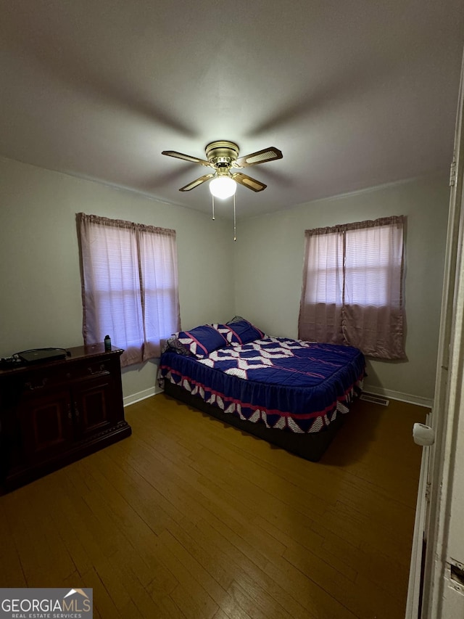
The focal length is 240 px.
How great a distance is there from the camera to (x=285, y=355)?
9.56ft

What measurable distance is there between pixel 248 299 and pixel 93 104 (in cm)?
315

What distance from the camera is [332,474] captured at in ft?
6.07

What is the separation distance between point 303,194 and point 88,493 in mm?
3609

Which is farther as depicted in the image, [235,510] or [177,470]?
[177,470]

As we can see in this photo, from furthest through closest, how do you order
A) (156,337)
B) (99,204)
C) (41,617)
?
(156,337)
(99,204)
(41,617)

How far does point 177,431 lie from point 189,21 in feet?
9.32

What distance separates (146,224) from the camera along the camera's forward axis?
10.0 ft

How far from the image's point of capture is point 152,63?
1.23 meters

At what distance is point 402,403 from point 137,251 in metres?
3.61

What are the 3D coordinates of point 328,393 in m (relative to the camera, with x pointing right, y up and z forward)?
(0.81, -0.70, 2.02)

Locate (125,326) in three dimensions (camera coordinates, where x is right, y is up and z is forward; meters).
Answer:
(-1.26, -0.20, 2.86)

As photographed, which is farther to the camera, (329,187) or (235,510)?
(329,187)

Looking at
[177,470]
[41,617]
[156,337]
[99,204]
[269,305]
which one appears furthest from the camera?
[269,305]

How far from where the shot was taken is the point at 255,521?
58.7 inches

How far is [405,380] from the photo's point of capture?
287 centimetres

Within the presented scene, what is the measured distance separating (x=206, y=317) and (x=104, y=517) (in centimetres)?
267

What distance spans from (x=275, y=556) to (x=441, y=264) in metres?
2.96

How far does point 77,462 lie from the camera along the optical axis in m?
2.03

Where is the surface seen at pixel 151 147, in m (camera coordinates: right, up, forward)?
(-0.64, 1.29, 1.94)

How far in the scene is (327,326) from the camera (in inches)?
130

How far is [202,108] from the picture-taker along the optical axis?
1.52 m

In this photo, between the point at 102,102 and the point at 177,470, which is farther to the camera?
the point at 177,470
